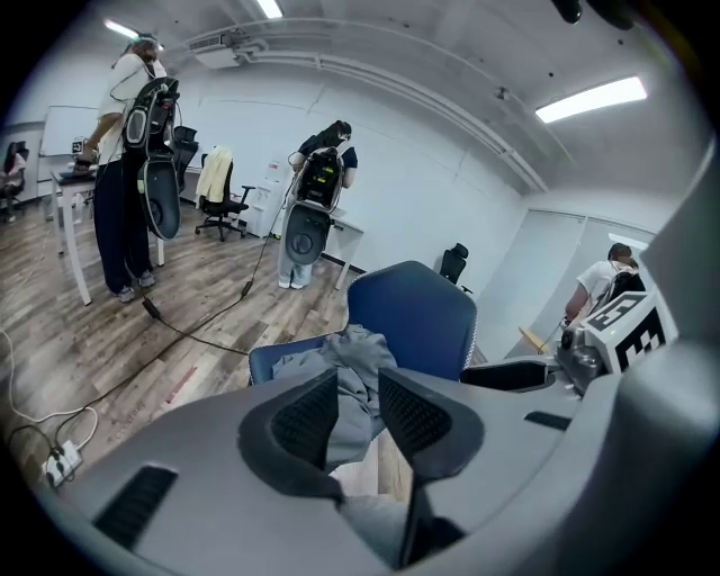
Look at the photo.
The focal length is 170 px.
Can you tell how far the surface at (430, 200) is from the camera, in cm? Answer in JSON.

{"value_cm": 231.3}

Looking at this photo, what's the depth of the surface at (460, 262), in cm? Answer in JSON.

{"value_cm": 254.1}

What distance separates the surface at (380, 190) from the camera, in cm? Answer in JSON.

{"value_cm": 229.7}

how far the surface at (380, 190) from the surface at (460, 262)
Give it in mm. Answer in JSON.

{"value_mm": 1707}

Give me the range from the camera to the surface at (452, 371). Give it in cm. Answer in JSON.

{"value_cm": 37.2}

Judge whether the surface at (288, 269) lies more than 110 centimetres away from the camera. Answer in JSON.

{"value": true}

